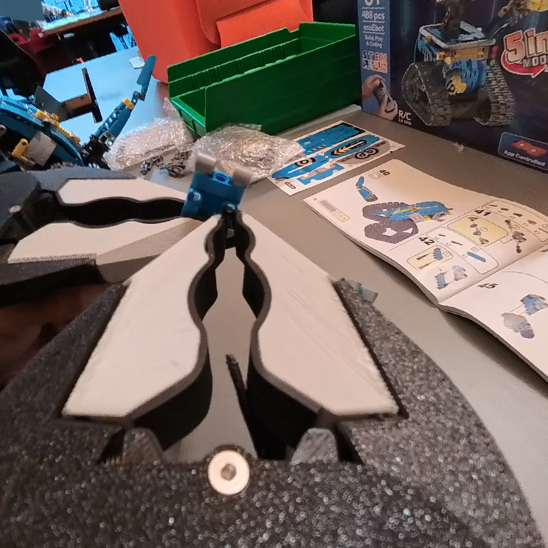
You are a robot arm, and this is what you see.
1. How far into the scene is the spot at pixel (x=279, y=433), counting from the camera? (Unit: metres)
~0.078 m
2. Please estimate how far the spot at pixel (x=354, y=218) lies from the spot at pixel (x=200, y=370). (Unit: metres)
~0.310 m
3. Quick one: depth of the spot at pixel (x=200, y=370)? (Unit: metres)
~0.072 m
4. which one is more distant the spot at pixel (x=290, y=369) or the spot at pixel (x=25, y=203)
the spot at pixel (x=25, y=203)
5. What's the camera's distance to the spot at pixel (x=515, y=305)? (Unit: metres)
~0.250 m
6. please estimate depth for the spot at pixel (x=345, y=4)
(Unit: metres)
~0.993 m
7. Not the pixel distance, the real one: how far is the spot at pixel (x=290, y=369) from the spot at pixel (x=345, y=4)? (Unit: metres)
~1.245 m
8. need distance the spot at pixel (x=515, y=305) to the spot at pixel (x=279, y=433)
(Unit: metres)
~0.231 m
